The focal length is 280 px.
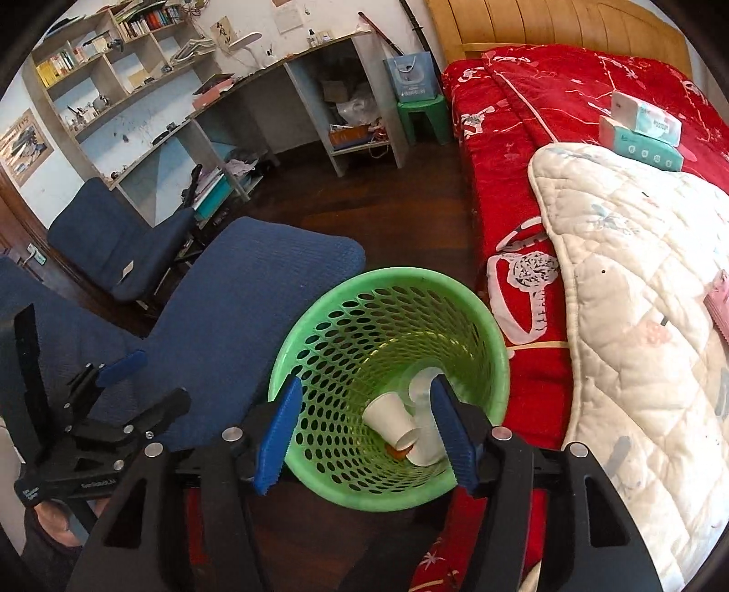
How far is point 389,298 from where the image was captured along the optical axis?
14.47 inches

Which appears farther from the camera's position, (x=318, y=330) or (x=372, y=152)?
(x=372, y=152)

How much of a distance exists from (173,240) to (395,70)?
135.1cm

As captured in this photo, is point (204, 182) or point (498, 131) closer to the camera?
point (498, 131)

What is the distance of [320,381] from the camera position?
15.36 inches

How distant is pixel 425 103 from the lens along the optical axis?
1160mm

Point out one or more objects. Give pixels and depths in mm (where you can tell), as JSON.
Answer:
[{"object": "white quilted blanket", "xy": [638, 319]}, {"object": "green perforated waste basket", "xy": [387, 276], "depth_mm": 336}, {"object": "white paper cup", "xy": [392, 417], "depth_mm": 414}]

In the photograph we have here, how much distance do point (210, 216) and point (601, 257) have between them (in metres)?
1.843

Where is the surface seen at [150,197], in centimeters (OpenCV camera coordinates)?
(-127.8, -67.2, 121.9)

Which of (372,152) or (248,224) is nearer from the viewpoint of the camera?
(248,224)

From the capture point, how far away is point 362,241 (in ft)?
3.655

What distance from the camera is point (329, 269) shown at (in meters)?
0.402

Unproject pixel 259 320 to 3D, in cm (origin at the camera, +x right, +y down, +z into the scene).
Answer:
(-15.3, 1.5, 39.3)

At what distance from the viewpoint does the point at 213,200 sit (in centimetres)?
149.8

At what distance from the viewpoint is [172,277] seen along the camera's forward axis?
1380mm

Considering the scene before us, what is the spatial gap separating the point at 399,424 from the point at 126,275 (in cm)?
115.7

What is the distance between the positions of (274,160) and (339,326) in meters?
2.037

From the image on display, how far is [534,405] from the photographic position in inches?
7.74
